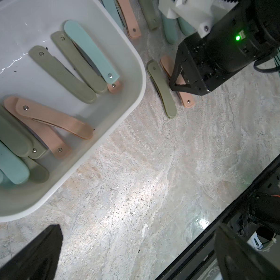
In the image from the wrist camera, what shift lines the gripper up on the pink knife at column 186, row 99? (in cm) 9.8 cm to the right; 1.9 cm up
Report the distance the pink knife at column 186, row 99 lies ahead of the fingertips along the gripper's heading. (in cm) 24.8 cm
